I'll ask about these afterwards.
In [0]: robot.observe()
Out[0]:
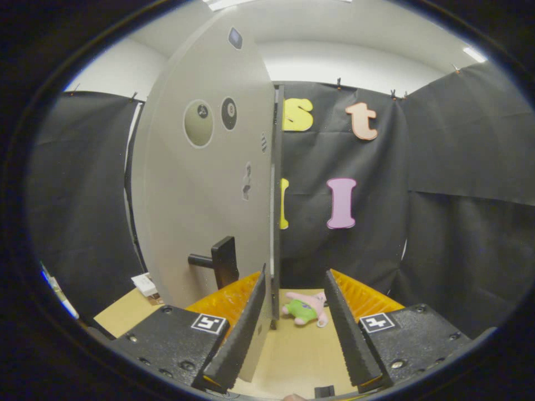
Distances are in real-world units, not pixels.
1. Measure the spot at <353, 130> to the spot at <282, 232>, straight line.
~78.8 cm
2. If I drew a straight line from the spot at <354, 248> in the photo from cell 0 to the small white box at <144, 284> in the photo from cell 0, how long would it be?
~116.0 cm
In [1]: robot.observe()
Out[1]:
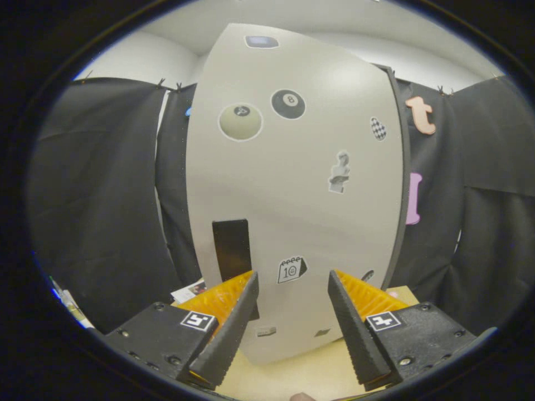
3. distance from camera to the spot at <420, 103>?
I'd say 61.7 cm.
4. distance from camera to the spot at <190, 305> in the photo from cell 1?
I'd say 9.0 cm.
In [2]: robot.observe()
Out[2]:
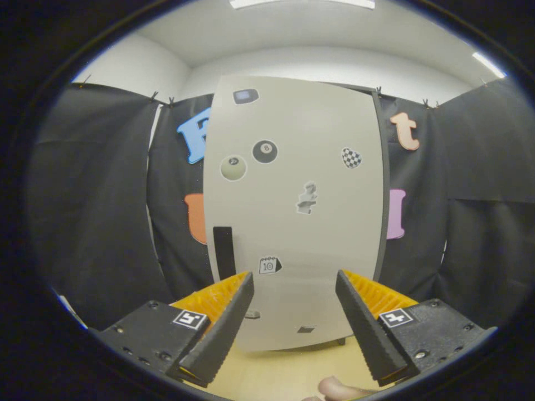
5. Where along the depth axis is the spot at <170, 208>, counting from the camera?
Looks like 94.0 cm.
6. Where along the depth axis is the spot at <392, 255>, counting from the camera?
It's roughly 82.2 cm from the lens.
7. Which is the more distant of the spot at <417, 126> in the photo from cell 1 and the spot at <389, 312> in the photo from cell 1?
The spot at <417, 126> in the photo from cell 1, it's more distant.
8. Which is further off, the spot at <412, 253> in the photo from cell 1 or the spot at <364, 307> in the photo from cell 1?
I'd go with the spot at <412, 253> in the photo from cell 1.
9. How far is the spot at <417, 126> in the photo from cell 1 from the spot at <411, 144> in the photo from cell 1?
It comes to 15.3 cm.
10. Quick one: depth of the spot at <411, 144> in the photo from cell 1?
About 68.9 cm.
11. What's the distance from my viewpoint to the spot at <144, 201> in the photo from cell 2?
It's roughly 91.0 cm from the lens.
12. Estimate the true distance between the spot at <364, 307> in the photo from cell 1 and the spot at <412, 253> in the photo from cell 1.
Estimated: 106.9 cm.
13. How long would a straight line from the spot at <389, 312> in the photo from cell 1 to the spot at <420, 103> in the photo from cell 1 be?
Straight line: 121.9 cm.
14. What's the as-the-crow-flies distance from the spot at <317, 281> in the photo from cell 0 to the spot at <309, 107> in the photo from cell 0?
Just about 119.8 cm.
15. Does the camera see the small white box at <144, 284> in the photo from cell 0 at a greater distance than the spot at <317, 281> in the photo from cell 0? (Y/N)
N
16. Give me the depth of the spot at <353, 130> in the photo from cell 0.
I'd say 89.1 cm.
